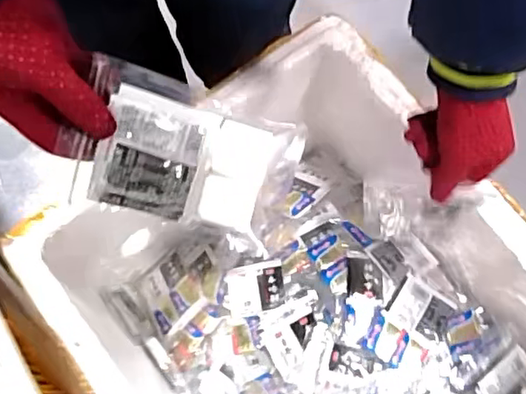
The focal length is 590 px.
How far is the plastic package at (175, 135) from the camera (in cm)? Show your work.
Endpoints: (80, 140), (288, 194)
Real size ≈ 15.4 cm
Apparent size = √((288 - 80)² + (194 - 140)²) = 215 px
Depth = focal length · real size / apparent size = 590 · 15.4 / 215 = 42.3 cm
